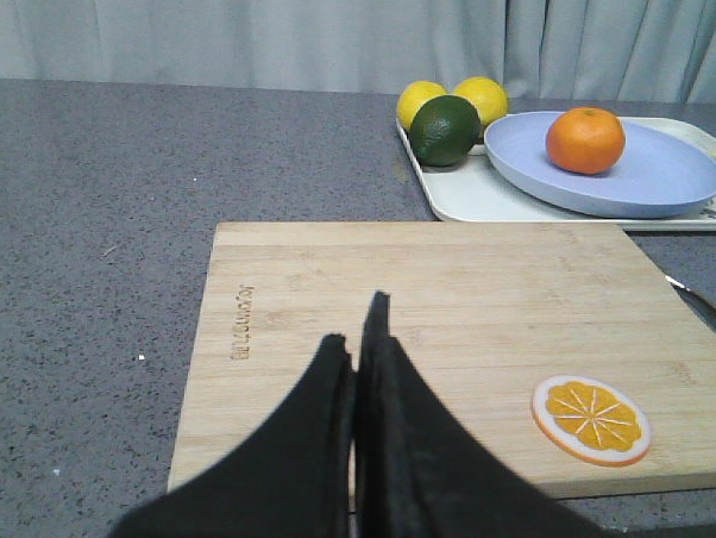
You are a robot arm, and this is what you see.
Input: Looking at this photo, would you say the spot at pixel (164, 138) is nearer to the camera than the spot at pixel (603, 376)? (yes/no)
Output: No
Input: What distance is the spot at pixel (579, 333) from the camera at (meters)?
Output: 0.365
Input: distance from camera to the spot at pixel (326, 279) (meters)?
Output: 0.396
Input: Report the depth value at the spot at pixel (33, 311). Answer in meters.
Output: 0.378
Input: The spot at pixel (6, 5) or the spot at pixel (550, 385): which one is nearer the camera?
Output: spot at pixel (550, 385)
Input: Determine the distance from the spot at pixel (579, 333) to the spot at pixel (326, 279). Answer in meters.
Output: 0.166
